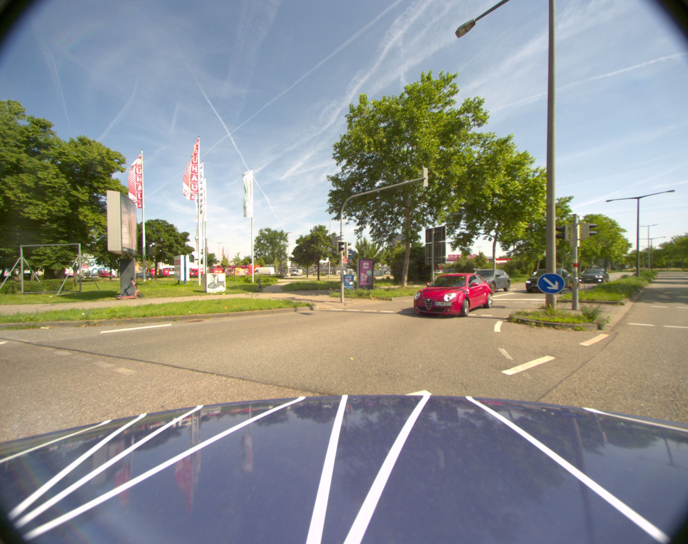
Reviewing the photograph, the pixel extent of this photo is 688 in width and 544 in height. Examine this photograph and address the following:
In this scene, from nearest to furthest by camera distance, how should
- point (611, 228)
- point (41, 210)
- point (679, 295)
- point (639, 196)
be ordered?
point (679, 295) → point (41, 210) → point (639, 196) → point (611, 228)

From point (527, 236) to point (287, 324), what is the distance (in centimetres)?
3651

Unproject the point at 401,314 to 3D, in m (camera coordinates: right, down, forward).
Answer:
(2.21, 1.55, 9.45)

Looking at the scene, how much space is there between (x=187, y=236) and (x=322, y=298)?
3052 centimetres

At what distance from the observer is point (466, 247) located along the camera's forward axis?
29.5 meters

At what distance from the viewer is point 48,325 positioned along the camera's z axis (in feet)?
23.6

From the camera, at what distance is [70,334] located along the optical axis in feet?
22.6

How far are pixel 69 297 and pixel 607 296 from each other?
28.1 meters

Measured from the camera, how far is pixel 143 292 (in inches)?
593

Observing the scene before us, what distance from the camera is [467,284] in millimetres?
9428

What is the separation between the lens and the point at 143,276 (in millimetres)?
20807

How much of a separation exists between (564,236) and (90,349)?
14699mm

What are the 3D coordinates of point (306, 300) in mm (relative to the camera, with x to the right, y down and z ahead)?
(-2181, 1469, 13564)

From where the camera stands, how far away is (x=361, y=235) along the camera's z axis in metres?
18.3

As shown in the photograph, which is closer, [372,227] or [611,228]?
[372,227]

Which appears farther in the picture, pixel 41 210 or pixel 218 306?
pixel 41 210

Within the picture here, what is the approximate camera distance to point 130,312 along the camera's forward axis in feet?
29.4

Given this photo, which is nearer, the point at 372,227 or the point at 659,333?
the point at 659,333

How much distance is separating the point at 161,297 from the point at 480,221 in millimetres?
26893

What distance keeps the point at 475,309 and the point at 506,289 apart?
1150 cm

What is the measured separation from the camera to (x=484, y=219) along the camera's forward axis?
2404 cm

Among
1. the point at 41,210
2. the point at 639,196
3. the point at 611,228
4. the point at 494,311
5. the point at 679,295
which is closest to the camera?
the point at 494,311

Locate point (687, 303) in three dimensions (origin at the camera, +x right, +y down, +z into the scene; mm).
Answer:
(15592, 1323, 11023)
